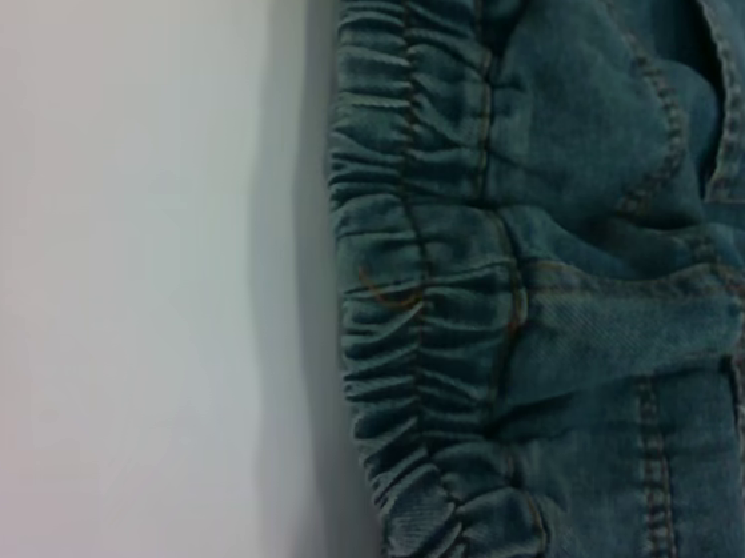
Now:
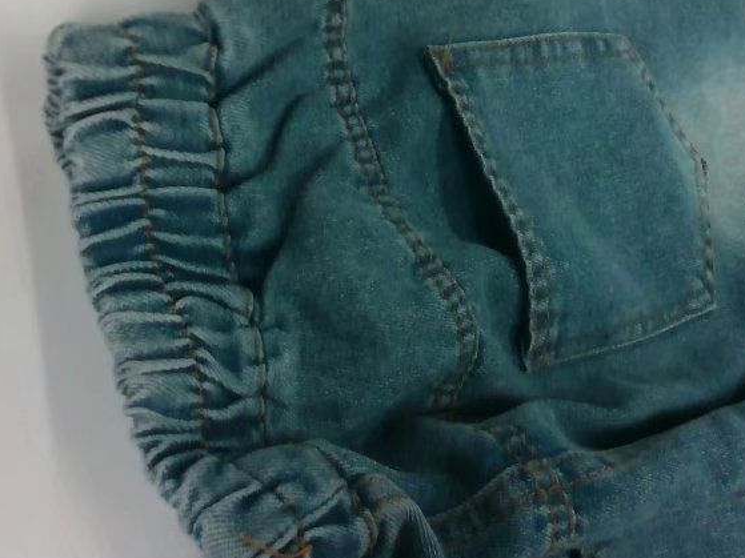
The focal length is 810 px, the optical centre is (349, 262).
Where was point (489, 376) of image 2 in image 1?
[680, 189]
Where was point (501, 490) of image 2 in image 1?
[697, 276]
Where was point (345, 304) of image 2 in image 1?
[577, 78]
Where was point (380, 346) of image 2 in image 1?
[603, 125]
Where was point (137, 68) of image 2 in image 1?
out of view
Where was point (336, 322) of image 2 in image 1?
[567, 93]
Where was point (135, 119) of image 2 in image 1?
out of view
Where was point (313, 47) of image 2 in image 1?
out of view
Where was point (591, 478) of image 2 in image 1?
out of view
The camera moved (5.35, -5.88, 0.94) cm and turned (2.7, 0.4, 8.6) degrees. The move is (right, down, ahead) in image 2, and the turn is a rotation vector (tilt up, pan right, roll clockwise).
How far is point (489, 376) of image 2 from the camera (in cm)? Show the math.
In image 1: (680, 189)
Lens distortion: small
Corrected for the turn = (680, 189) rotated by (-2.7, -0.4, -8.6) degrees = (660, 180)
Shift in y = 180 - 376 = -196 px
Pixels from centre = 180 - 262 = -82 px
Depth = (focal length * move down - pixels from centre * move ahead) / shift = (810 * (-5.88) - (-82) * 0.94) / (-196) = (-4762.8 - (-77.08)) / (-196) = -4685.72 / (-196) = 23.9 cm
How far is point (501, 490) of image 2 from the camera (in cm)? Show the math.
In image 1: (697, 276)
Lens distortion: small
Corrected for the turn = (697, 276) rotated by (-2.7, -0.4, -8.6) degrees = (692, 262)
Shift in y = 262 - 490 = -228 px
Pixels from centre = 262 - 262 = 0 px
Depth = (focal length * move down - pixels from centre * move ahead) / shift = (810 * (-5.88) - 0 * 0.94) / (-228) = (-4762.8 - 0) / (-228) = -4762.8 / (-228) = 20.9 cm
